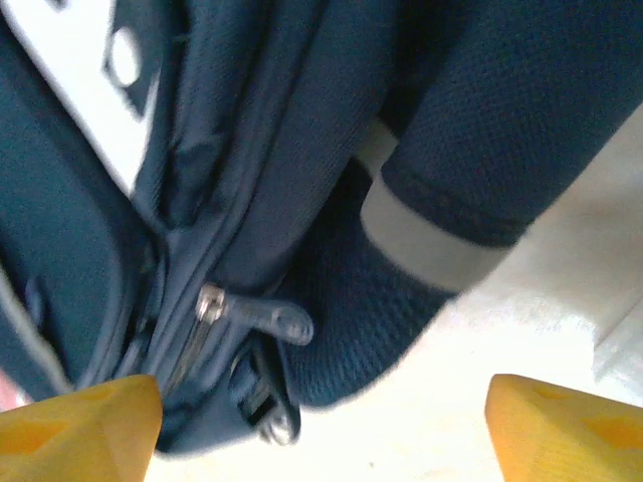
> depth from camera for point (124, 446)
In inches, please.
3.0 in
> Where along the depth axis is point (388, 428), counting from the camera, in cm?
17.0 cm
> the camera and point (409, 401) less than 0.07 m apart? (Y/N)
N
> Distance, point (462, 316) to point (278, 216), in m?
0.074 m
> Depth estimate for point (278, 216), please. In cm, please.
11.1 cm
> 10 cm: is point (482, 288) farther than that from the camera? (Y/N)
Y
